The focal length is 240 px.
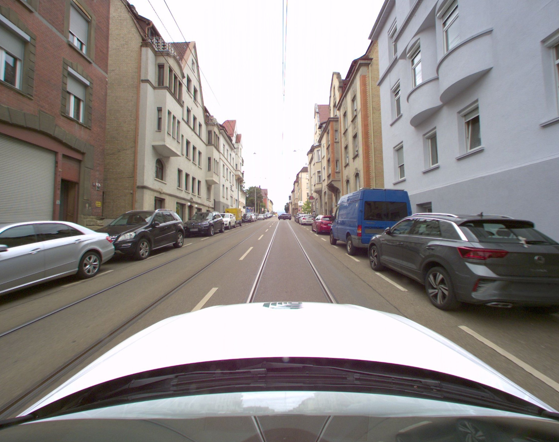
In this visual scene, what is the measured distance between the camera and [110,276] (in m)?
6.01

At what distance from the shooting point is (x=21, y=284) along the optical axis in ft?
14.7

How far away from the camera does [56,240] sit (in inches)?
206

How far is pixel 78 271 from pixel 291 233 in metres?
13.2

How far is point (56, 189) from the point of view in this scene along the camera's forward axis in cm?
962

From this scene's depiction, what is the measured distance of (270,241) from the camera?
42.2 feet

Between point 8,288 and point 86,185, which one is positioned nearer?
point 8,288

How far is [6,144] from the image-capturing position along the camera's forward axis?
7891 millimetres

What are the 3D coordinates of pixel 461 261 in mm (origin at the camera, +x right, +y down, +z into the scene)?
(2678, 583, 3582)

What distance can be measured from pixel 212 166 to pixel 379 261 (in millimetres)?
25471

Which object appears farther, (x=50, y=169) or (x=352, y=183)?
(x=352, y=183)

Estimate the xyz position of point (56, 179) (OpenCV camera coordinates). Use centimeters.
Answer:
(-898, -164, 962)

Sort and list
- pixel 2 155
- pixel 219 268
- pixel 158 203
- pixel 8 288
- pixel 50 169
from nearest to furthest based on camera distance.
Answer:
pixel 8 288, pixel 219 268, pixel 2 155, pixel 50 169, pixel 158 203

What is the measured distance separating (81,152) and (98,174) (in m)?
1.33

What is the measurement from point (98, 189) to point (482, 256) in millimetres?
14626

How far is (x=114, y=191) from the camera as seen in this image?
51.1 feet

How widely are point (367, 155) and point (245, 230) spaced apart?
39.9 ft

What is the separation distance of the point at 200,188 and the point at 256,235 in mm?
13033

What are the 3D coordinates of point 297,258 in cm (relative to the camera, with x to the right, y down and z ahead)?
(59, 122, 808)

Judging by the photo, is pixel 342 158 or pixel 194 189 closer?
pixel 342 158

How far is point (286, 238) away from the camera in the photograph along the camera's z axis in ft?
48.2

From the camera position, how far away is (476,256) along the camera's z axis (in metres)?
3.45

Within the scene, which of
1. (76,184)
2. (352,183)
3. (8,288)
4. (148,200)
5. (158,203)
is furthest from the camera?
(352,183)
